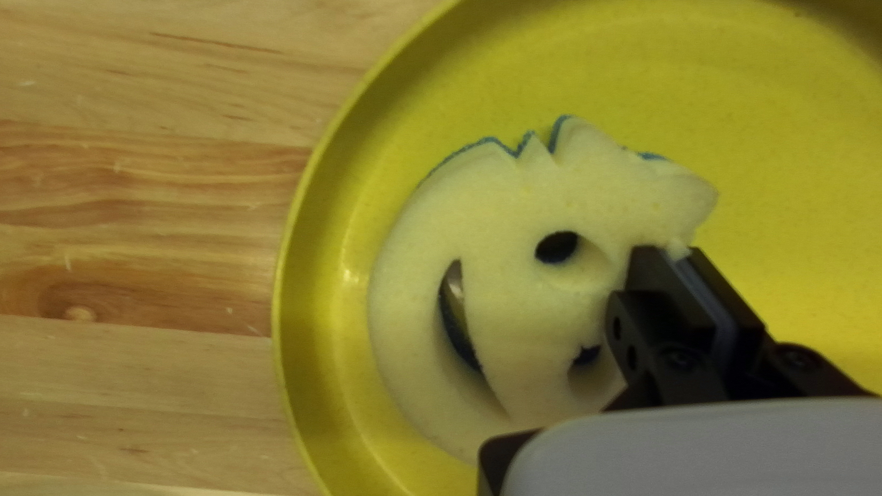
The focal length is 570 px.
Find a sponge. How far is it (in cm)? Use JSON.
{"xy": [524, 221], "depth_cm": 15.3}
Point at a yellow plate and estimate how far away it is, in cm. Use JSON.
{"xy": [780, 87], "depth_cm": 17.5}
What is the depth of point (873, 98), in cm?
17.5
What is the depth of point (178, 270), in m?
0.202
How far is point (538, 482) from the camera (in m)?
0.071
